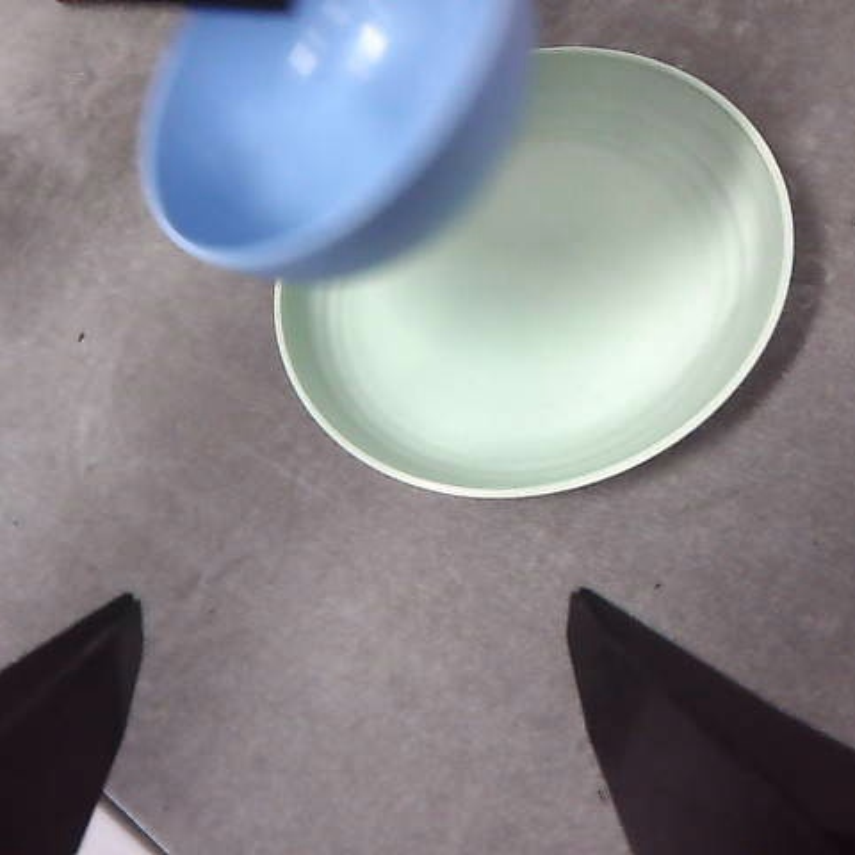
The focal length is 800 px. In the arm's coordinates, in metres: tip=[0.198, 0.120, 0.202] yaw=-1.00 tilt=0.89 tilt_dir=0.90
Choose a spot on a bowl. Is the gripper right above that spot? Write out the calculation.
Bowl: at (332, 134)
Spot straight below the gripper: (550, 731)
Gap right in the image ≈ -0.049 m
Gap up in the image ≈ 0.209 m
Image right, in the arm's axes = (cos(yaw), sin(yaw)) = (cos(-1.00), sin(-1.00)) = (0.540, -0.841)
Image up, in the arm's axes = (-sin(yaw), cos(yaw)) = (0.841, 0.540)
Move = gap right * image right + gap up * image up = -0.049 * (0.540, -0.841) + 0.209 * (0.841, 0.540) = (0.149, 0.154) m
Target = tip + move = (0.198, 0.120) + (0.149, 0.154) = (0.347, 0.274) m
Distance to move = sqrt(0.149^2 + 0.154^2) = 0.214 m
Lined up (within 0.02 m)? 0.214 >= 0.02, so no
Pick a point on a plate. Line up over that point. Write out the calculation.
Plate: at (554, 303)
Spot straight below the gripper: (550, 731)
Gap right in the image ≈ 0.020 m
Gap up in the image ≈ 0.162 m
Image right, in the arm's axes = (cos(yaw), sin(yaw)) = (cos(-1.00), sin(-1.00)) = (0.540, -0.841)
Image up, in the arm's axes = (-sin(yaw), cos(yaw)) = (0.841, 0.540)
Move = gap right * image right + gap up * image up = 0.020 * (0.540, -0.841) + 0.162 * (0.841, 0.540) = (0.147, 0.071) m
Target = tip + move = (0.198, 0.120) + (0.147, 0.071) = (0.345, 0.191) m
Distance to move = sqrt(0.147^2 + 0.071^2) = 0.163 m
Lined up to begin with (within 0.02 m)? 0.163 >= 0.02, so no
